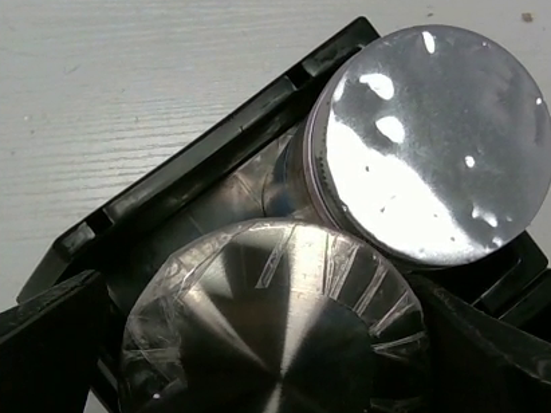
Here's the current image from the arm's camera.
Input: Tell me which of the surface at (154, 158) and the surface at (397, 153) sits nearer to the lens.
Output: Closer: the surface at (397, 153)
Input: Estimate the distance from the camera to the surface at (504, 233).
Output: 122 mm or so.
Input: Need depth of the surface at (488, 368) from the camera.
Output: It's roughly 87 mm from the lens.
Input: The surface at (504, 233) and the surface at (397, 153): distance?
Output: approx 32 mm
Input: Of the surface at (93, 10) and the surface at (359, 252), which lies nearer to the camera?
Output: The surface at (359, 252) is the nearer one.
